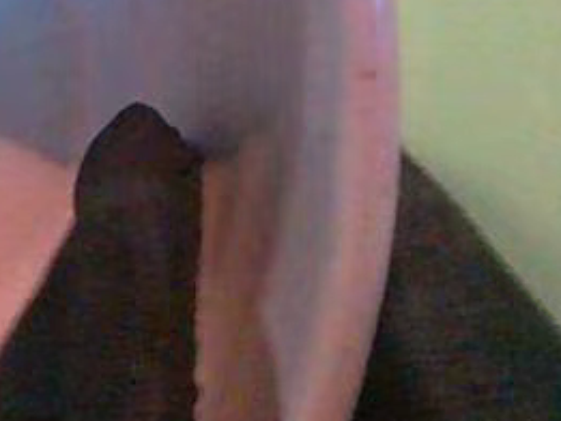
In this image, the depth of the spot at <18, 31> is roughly 11.4cm.
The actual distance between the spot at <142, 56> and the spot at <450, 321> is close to 5.8cm.
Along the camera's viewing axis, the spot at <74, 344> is 6.4cm out.
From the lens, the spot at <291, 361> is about 6.6cm away.
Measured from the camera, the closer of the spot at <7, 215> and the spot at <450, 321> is the spot at <450, 321>.
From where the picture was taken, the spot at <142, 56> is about 10.6cm away.
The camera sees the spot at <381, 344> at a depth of 6.4cm.
